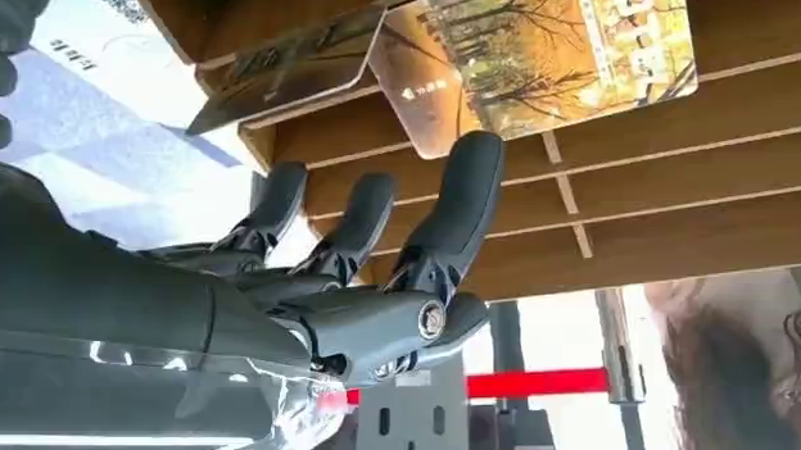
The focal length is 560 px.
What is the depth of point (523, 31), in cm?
15.8
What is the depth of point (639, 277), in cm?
23.3
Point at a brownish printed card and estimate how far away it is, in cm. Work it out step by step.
Location: (544, 46)
Edge pixels: (380, 81), (684, 1)
Span in the image = sqrt((684 - 380)^2 + (81 - 1)^2) = 314 px
True span: about 8.8 cm
Distance from the camera = focal length * true span / span in the image = 560 * 8.8 / 314 = 15.7 cm
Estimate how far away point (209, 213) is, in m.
2.554
